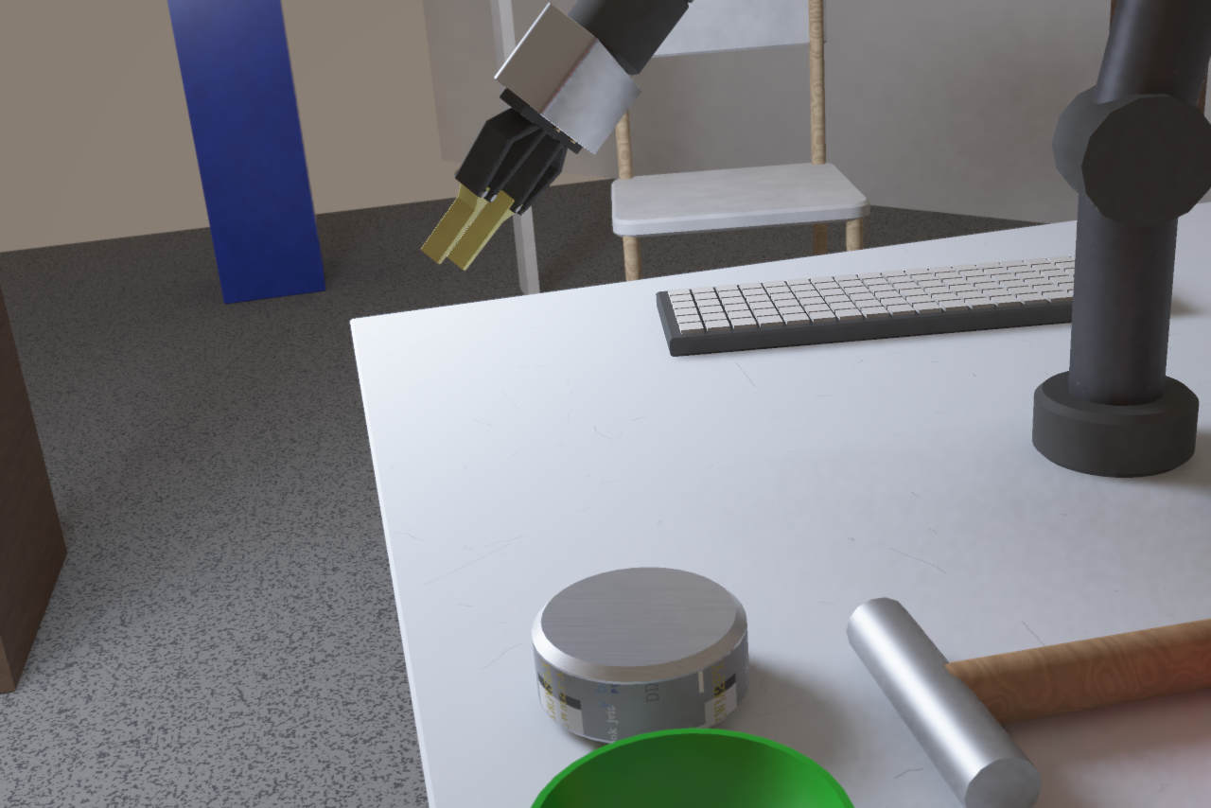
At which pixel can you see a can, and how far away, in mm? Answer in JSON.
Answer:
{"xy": [640, 654], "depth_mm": 471}

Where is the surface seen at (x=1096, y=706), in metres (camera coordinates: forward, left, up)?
(0.469, -0.181, -0.112)

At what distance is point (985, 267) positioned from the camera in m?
1.000

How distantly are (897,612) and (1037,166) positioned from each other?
3566 millimetres

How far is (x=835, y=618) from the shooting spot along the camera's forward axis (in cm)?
55.2

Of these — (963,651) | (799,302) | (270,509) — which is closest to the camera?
(963,651)

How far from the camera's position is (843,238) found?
12.540 ft

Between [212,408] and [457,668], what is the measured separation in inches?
95.03

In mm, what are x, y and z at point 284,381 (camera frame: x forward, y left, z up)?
(2946, 746, 52)

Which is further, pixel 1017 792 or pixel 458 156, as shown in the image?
pixel 458 156

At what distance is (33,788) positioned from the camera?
153.8 centimetres

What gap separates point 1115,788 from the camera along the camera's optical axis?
0.433 metres

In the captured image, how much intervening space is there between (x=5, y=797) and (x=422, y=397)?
1.011m

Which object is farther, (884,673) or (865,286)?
(865,286)

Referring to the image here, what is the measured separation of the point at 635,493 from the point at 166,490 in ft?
6.219

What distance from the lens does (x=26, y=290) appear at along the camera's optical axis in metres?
4.014

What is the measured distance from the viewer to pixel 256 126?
3519mm

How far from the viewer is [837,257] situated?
1.130 m
